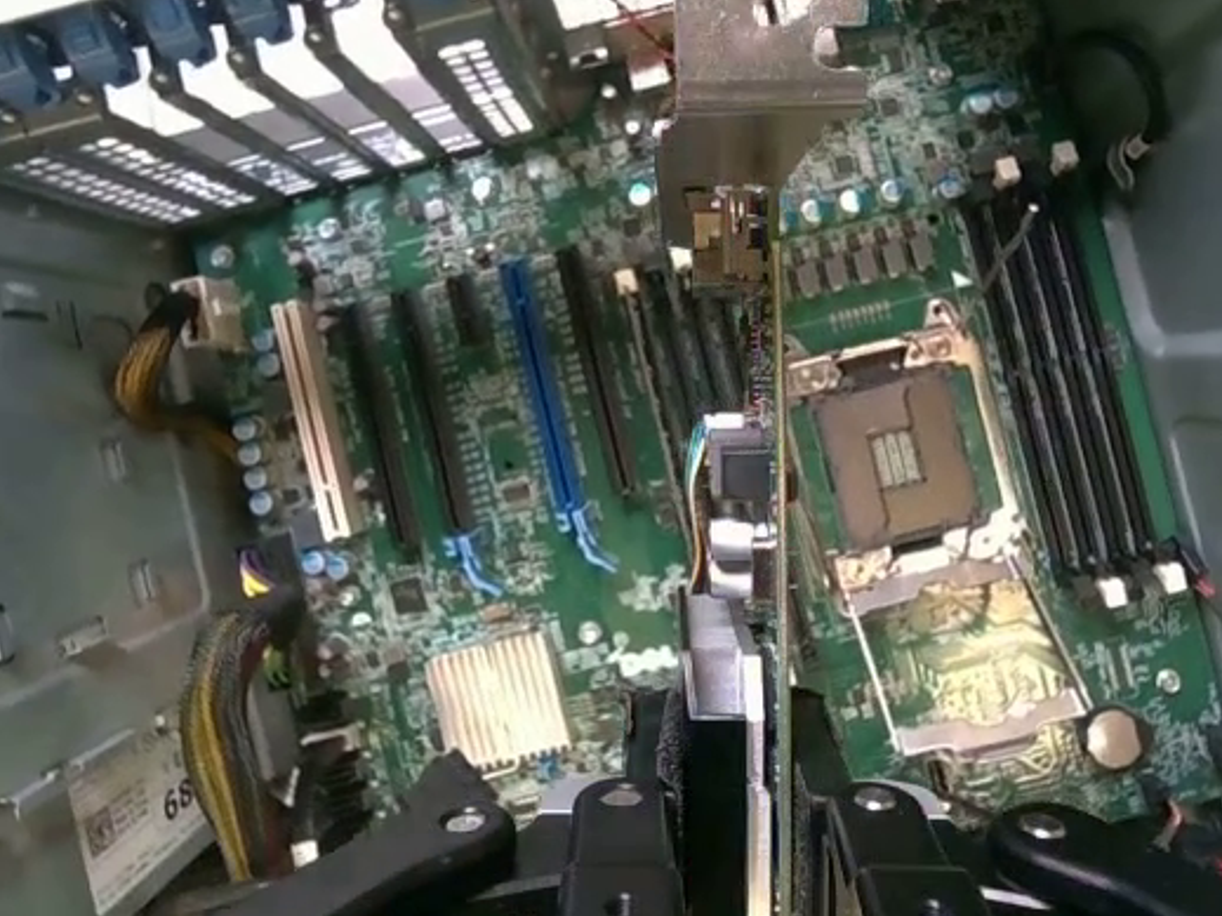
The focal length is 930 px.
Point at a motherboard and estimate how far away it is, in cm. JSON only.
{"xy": [479, 375], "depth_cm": 33.9}
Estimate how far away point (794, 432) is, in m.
0.332
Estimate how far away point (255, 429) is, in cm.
33.3
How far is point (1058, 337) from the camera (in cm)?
32.6
